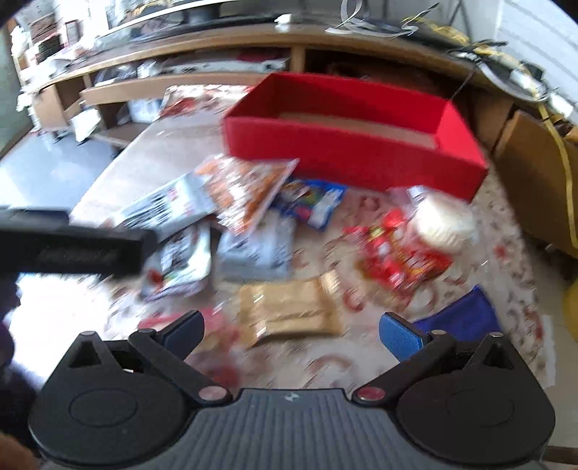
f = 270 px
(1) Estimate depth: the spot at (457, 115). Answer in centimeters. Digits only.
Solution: 26.8
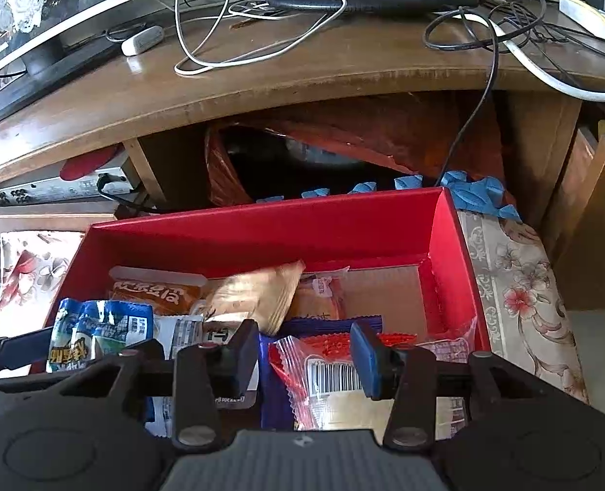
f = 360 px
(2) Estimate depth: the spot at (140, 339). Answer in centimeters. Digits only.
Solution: 17.5
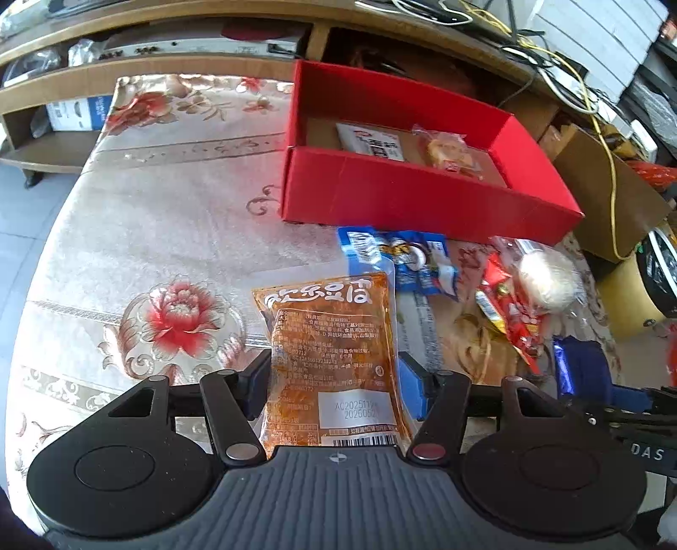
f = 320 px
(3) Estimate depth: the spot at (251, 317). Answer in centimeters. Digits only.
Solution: 19.2
